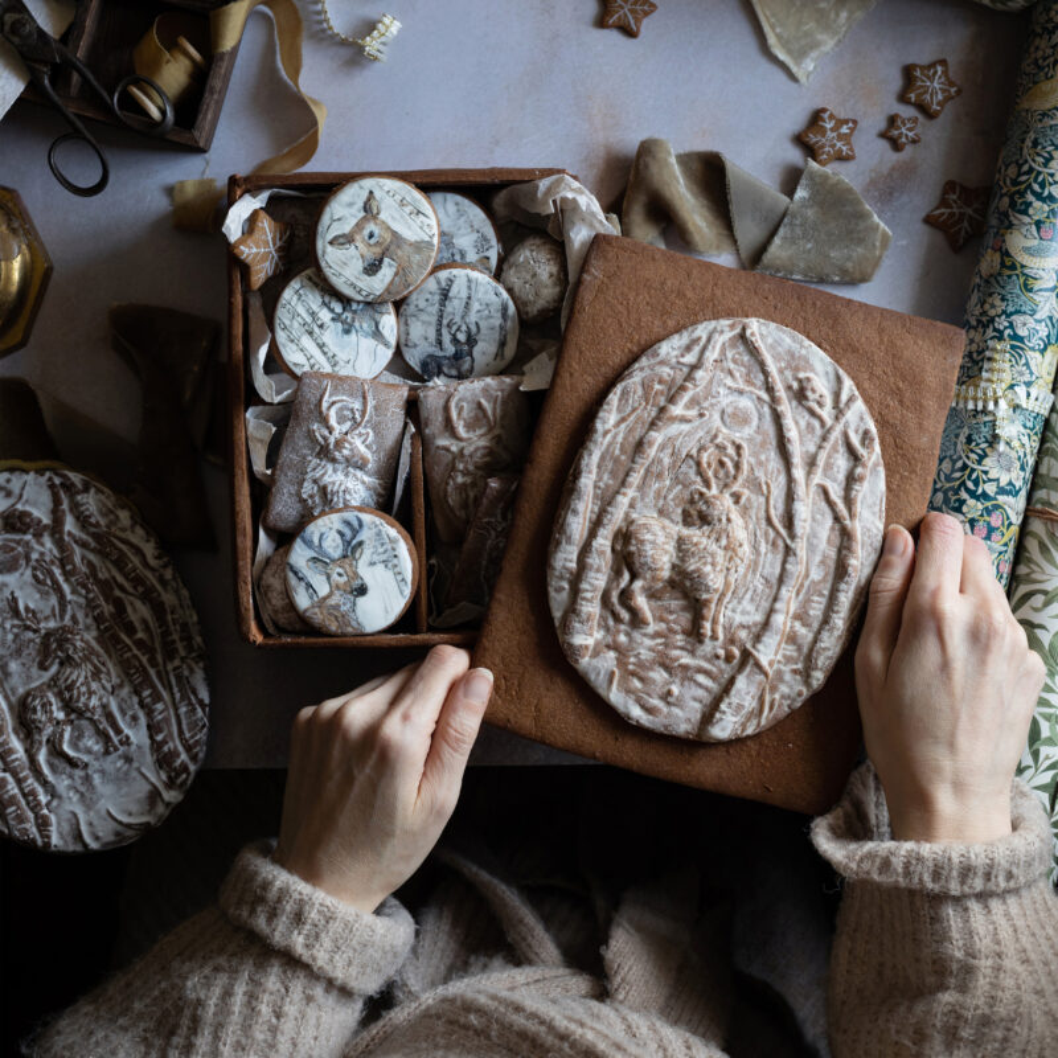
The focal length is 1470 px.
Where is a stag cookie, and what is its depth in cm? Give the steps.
Location: (718, 529)
Edges: (663, 732), (770, 323)
Size in pixels = √((770 - 663)² + (732 - 323)²) = 423 px
Actual size ≈ 18.7 cm
Distance from the camera = focal length × actual size / size in pixels = 1470 × 18.7 / 423 = 65.0 cm
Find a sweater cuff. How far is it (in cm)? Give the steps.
Location: (929, 860)
Edges: (812, 833), (1048, 860)
Size in pixels = √((1048 - 812)² + (860 - 833)²) = 238 px
Actual size ≈ 10.1 cm
Distance from the camera = focal length × actual size / size in pixels = 1470 × 10.1 / 238 = 62.4 cm
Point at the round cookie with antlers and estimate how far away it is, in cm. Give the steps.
Location: (352, 571)
Edges: (288, 594), (414, 549)
Size in pixels = √((414 - 288)² + (594 - 549)²) = 134 px
Actual size ≈ 6.0 cm
Distance from the camera = focal length × actual size / size in pixels = 1470 × 6.0 / 134 = 65.8 cm
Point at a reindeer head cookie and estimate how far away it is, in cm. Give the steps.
Location: (336, 448)
Edges: (281, 530), (381, 382)
Size in pixels = √((381 - 281)² + (530 - 382)²) = 179 px
Actual size ≈ 8.3 cm
Distance from the camera = focal length × actual size / size in pixels = 1470 × 8.3 / 179 = 68.2 cm
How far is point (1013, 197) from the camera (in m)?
0.72
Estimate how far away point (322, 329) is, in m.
0.69
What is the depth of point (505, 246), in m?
0.72
